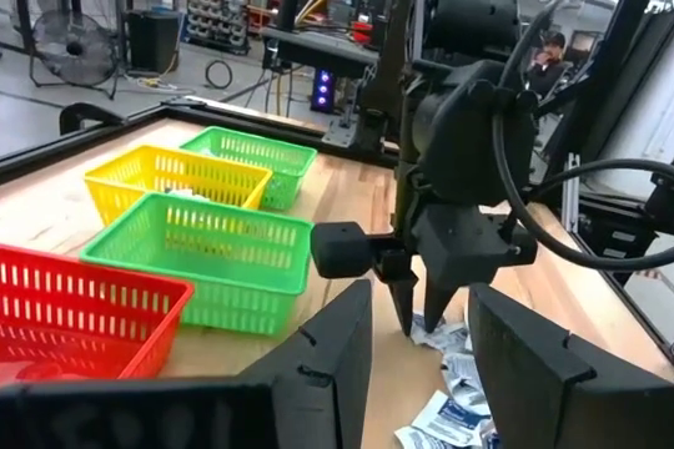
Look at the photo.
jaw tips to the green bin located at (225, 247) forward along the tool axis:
26.9 centimetres
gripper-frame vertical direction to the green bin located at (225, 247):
down
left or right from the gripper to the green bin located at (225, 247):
left
